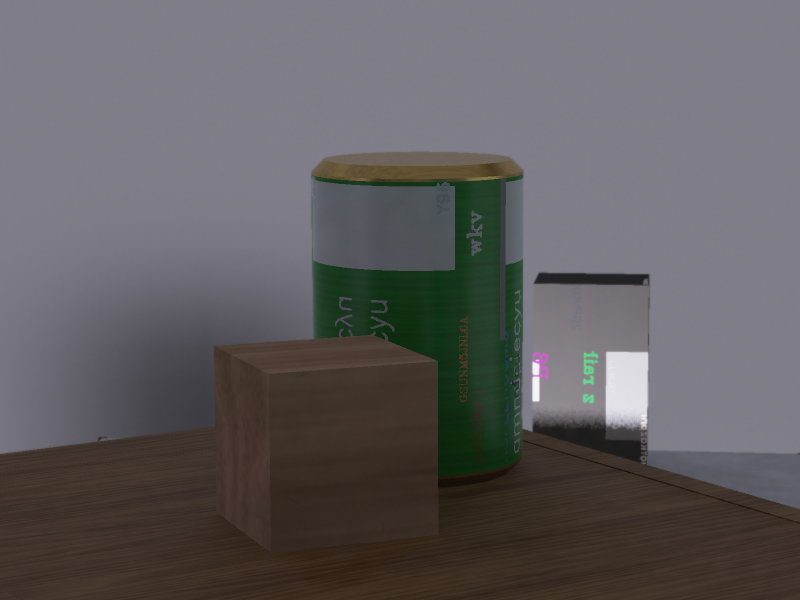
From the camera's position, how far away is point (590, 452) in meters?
0.77

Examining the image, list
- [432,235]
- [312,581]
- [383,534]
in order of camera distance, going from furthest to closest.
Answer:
[432,235] → [383,534] → [312,581]

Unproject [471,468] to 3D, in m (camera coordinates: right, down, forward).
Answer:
(0.024, 0.057, 0.712)

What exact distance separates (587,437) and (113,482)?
1.06 meters

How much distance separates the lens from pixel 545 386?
5.725 feet

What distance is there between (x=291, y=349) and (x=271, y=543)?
6.8 cm

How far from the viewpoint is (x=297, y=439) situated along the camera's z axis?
0.63m

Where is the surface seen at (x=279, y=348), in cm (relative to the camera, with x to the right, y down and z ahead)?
(-3.8, 1.5, 66.6)

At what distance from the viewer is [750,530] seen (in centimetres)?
65.4

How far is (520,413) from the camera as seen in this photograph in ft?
2.40

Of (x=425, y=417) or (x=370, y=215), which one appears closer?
(x=425, y=417)

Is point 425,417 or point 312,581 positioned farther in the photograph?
point 425,417

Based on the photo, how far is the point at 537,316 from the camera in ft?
5.70

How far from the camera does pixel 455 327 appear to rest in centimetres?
70.2

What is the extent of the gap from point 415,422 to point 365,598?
3.03 inches

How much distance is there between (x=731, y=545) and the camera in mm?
637

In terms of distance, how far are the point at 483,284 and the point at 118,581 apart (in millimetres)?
174
